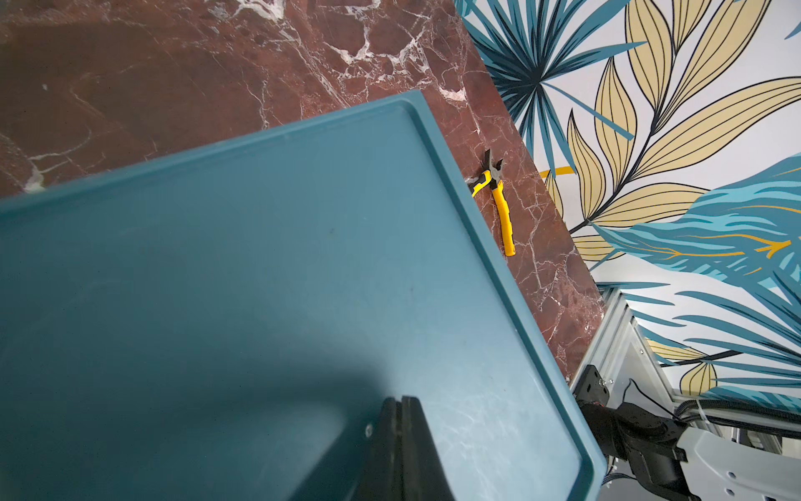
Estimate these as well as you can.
> Give the distance from the end effector fingertips to the pliers. Use centimeters.
44.4 cm
